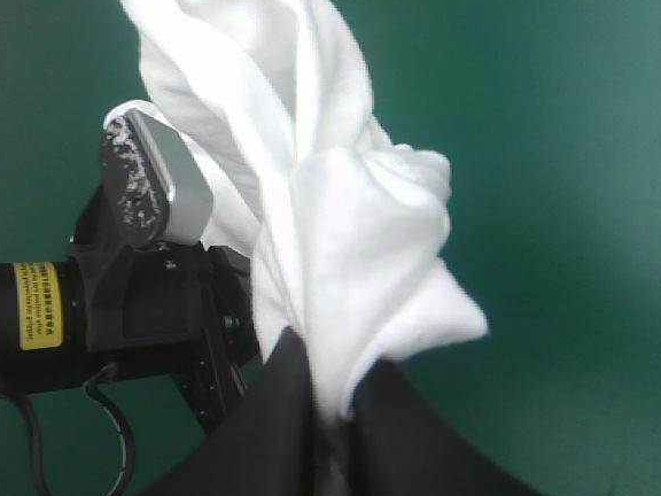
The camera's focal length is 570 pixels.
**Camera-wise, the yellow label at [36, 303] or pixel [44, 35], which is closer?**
The yellow label at [36, 303]

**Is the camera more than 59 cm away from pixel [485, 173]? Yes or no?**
No

